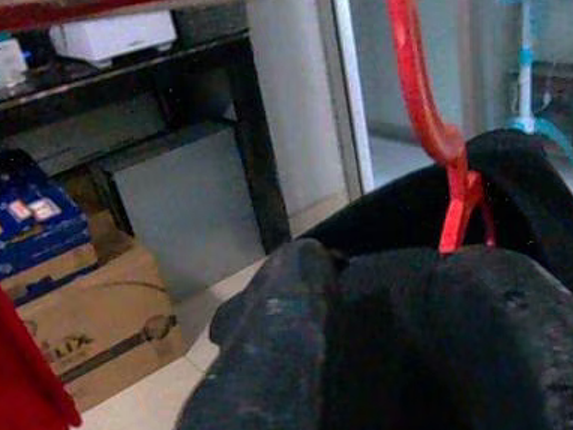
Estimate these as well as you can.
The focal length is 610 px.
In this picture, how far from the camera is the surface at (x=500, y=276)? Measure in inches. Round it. 3 in, roughly.
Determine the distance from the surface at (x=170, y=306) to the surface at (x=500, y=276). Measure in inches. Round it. Approximately 51 in.
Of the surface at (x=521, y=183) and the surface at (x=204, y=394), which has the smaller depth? Pretty sure it's the surface at (x=204, y=394).
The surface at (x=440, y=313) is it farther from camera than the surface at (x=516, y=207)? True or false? False.
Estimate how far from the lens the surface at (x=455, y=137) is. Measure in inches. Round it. About 4 in from the camera.
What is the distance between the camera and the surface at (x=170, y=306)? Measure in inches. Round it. It's 52 in away.
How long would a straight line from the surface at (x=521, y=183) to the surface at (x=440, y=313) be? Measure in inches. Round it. That's roughly 2 in.
